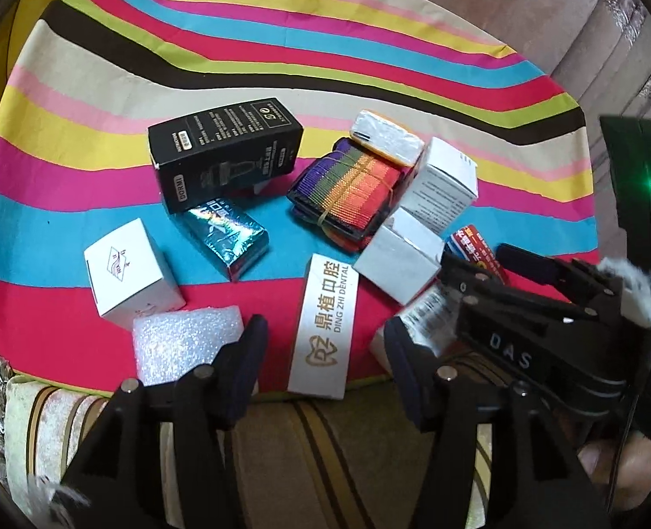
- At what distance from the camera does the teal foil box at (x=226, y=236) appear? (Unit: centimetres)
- 15.4 centimeters.
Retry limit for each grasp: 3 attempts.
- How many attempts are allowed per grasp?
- 3 attempts
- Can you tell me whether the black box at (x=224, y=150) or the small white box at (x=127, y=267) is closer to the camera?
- The small white box.
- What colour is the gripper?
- The gripper is black.
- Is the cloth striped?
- Yes, the cloth has stripes.
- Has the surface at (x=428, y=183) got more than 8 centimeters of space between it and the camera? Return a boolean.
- True
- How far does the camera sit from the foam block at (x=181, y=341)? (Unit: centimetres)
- 11.7 centimeters.
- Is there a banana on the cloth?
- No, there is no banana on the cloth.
